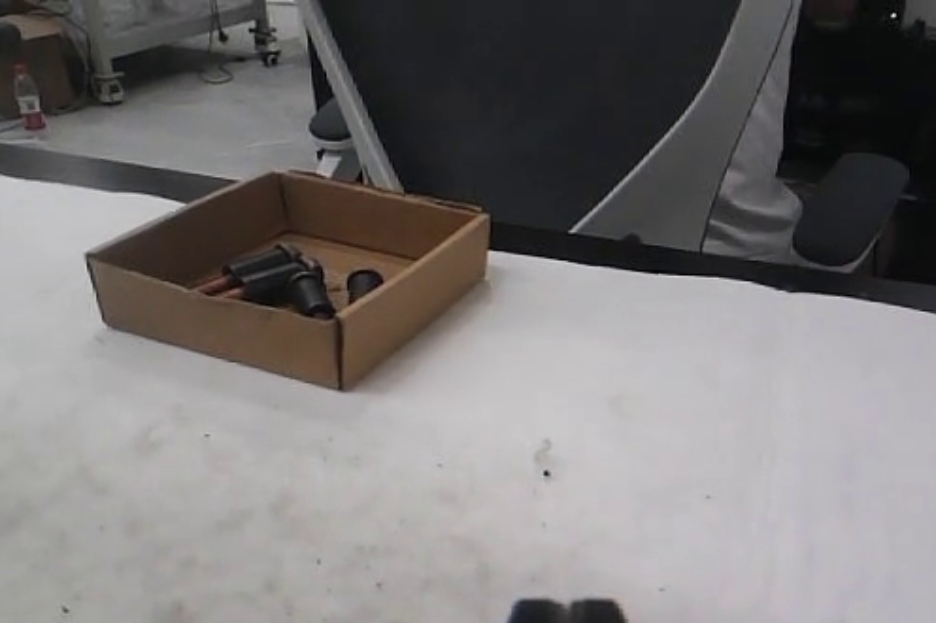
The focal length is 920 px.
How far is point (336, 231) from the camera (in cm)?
59.1
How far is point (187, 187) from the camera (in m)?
0.668
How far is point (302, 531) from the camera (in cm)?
36.5
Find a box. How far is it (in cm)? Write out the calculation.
Position in the image: (229, 323)
Opposite edges: (111, 240), (450, 307)
Size in the image = √((450 - 111)² + (307 - 240)²) = 346 px
Actual size ≈ 17.7 cm
Distance from the camera = focal length · actual size / size in the image = 920 · 17.7 / 346 = 47.1 cm
